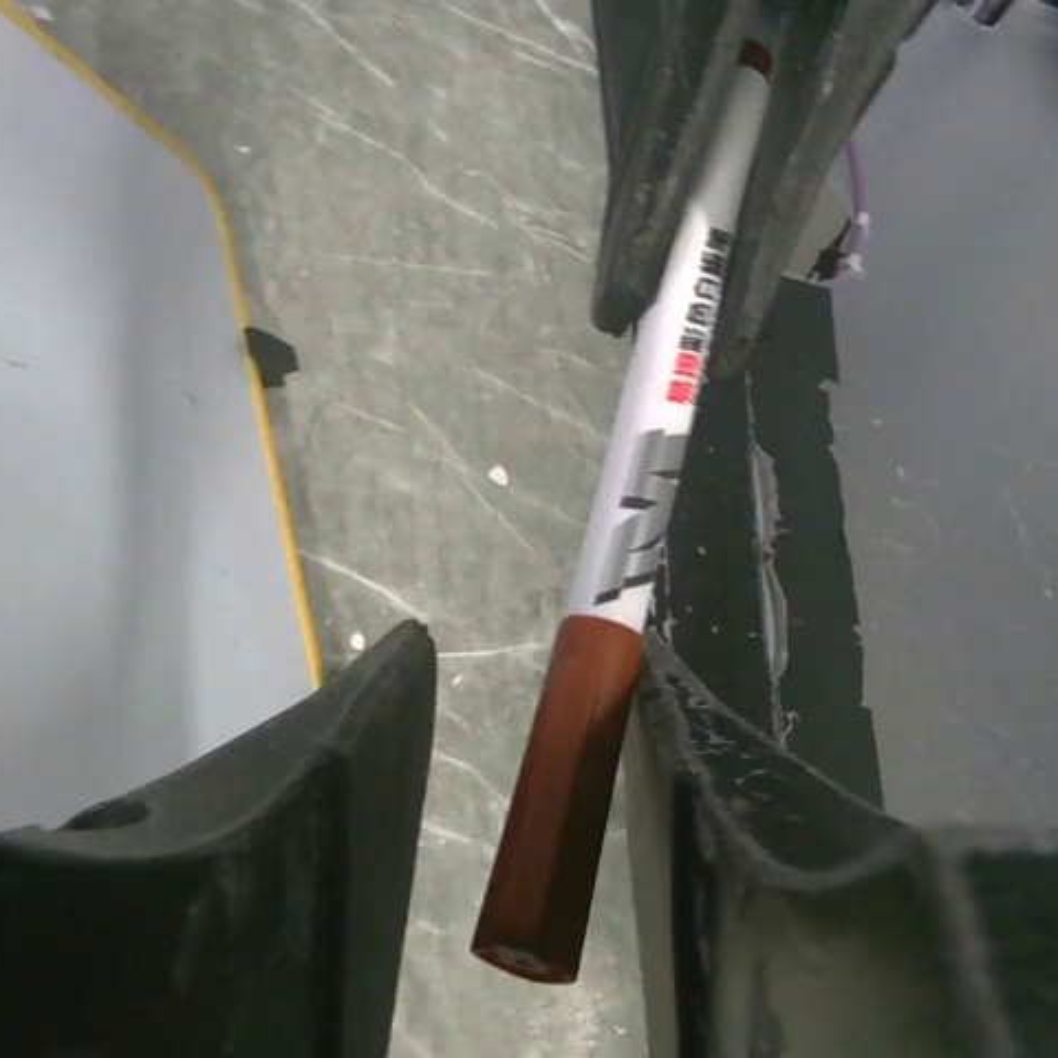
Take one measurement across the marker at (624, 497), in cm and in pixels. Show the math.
Actual size ≈ 10.2 cm
Edge pixels: (521, 975), (688, 206)
Size in pixels = √((688 − 521)² + (975 − 206)²) = 787 px
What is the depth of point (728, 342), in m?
0.137
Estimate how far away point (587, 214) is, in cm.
54.2
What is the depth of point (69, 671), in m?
0.245
